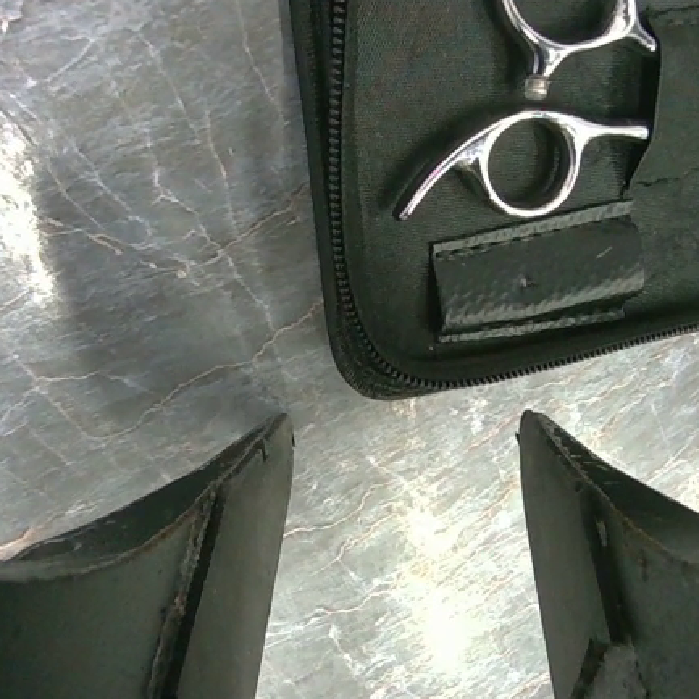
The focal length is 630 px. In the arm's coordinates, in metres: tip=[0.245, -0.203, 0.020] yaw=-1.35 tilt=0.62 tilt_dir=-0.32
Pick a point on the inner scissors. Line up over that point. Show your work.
Inner scissors: pixel (549, 108)
Where the gripper would land: (388, 408)
Offset right in the image ≈ 0.031 m
Offset up in the image ≈ 0.071 m
Image right, in the arm's axes = (cos(yaw), sin(yaw)) = (cos(-1.35), sin(-1.35)) = (0.219, -0.976)
Image up, in the arm's axes = (-sin(yaw), cos(yaw)) = (0.976, 0.219)
Move = offset right × image right + offset up × image up = 0.031 × (0.219, -0.976) + 0.071 × (0.976, 0.219) = (0.076, -0.015) m
Target = tip + move = (0.245, -0.203) + (0.076, -0.015) = (0.321, -0.218) m
Length of the move = √(0.076² + (-0.015)²) = 0.077 m
Lined up before the move (within 0.02 m)? 0.077 ≥ 0.02, so no
